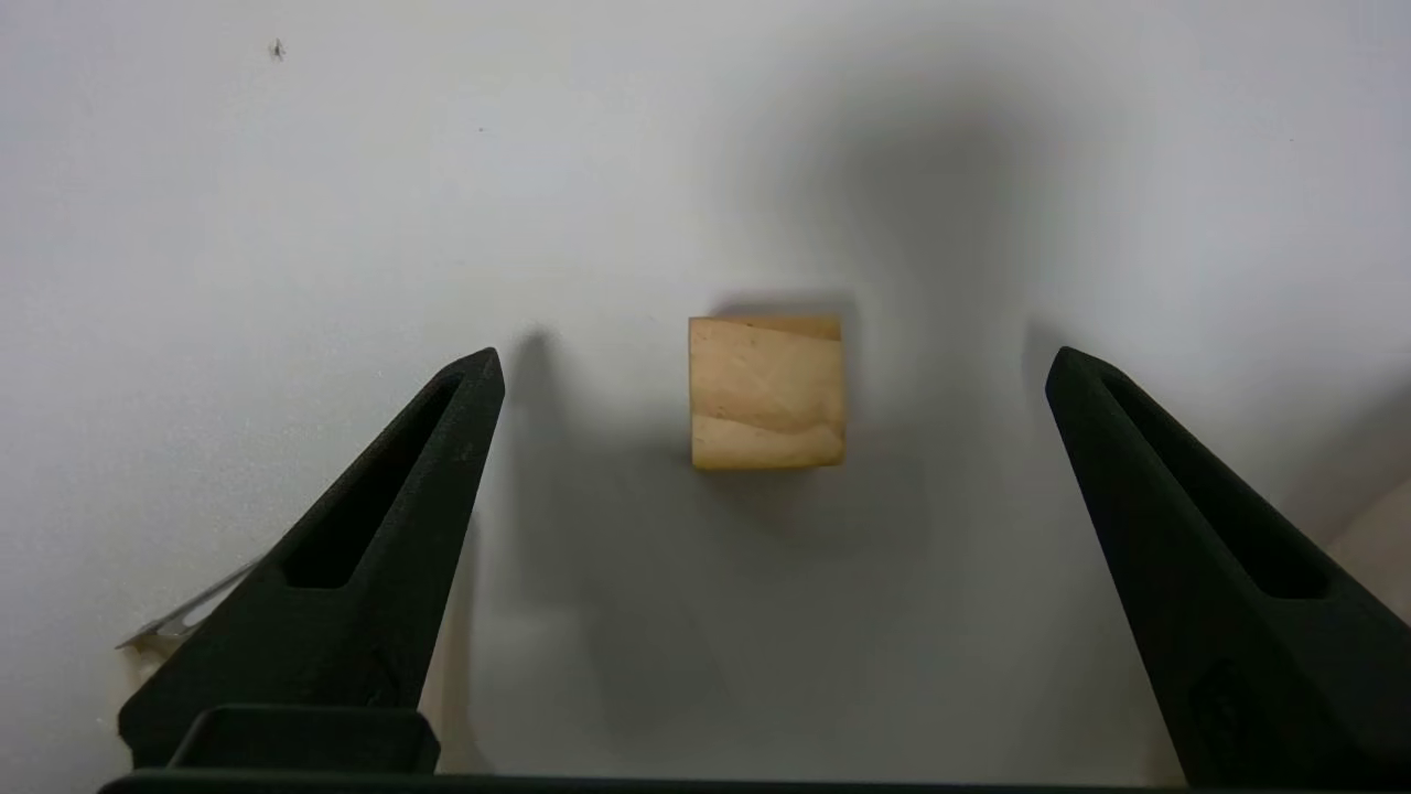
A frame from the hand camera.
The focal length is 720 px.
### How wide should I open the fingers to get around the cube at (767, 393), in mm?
28 millimetres, roughly.

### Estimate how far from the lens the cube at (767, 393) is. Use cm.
Its depth is about 12.5 centimetres.

